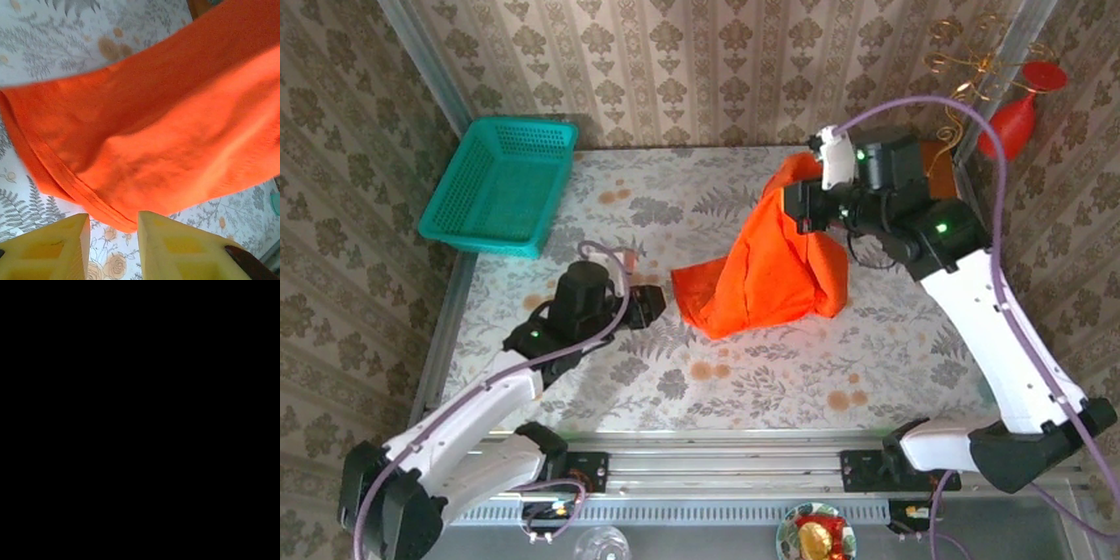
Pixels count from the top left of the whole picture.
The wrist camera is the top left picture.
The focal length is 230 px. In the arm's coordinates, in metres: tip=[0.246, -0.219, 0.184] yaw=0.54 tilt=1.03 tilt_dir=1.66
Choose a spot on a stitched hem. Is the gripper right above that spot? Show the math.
Stitched hem: at (67, 187)
Going straight down, the gripper lands at: (12, 236)
Error right in the image ≈ 0.048 m
Error up in the image ≈ 0.051 m
Image right, in the arm's axes = (cos(yaw), sin(yaw)) = (cos(0.54), sin(0.54)) = (0.858, 0.514)
Image up, in the arm's axes = (-sin(yaw), cos(yaw)) = (-0.514, 0.858)
Move = error right × image right + error up × image up = 0.048 × (0.858, 0.514) + 0.051 × (-0.514, 0.858) = (0.015, 0.068) m
New position = tip + move = (0.246, -0.219) + (0.015, 0.068) = (0.261, -0.151) m
Length of the move = √(0.015² + 0.068²) = 0.070 m
Lined up (within 0.02 m)? 0.070 ≥ 0.02, so no
